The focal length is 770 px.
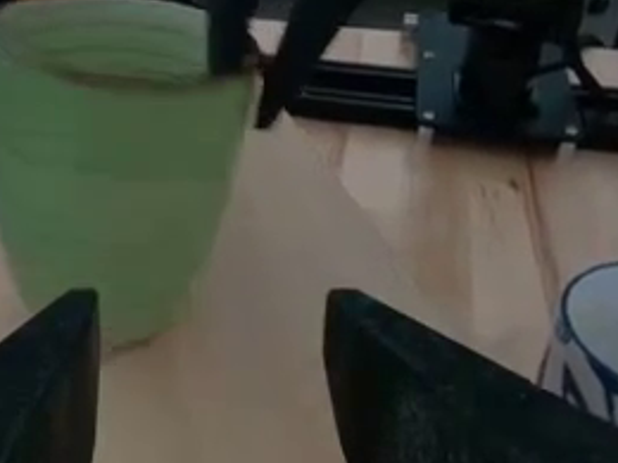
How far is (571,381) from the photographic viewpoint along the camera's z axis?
359mm

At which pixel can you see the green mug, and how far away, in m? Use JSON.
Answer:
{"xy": [110, 153], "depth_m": 0.201}

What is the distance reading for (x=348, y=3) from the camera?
23.4 cm

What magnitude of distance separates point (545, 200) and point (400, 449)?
1.778 ft

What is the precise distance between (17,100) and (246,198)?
150 millimetres

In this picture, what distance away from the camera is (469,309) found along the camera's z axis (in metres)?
0.508

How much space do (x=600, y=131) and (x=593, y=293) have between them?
0.310 metres

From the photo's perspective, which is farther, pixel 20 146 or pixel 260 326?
pixel 260 326

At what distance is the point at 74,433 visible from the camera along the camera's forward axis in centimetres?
8.3

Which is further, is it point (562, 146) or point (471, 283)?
point (562, 146)

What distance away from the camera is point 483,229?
1.878 ft

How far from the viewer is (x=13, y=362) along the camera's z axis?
3.03 inches

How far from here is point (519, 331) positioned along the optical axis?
0.500 meters

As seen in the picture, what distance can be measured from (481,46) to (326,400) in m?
0.449

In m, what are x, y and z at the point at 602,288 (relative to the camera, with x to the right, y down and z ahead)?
(0.129, 0.025, 0.379)

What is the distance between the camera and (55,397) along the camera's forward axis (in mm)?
73

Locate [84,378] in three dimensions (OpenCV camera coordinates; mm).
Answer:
(-26, 17, 87)

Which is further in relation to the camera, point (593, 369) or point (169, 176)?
point (593, 369)
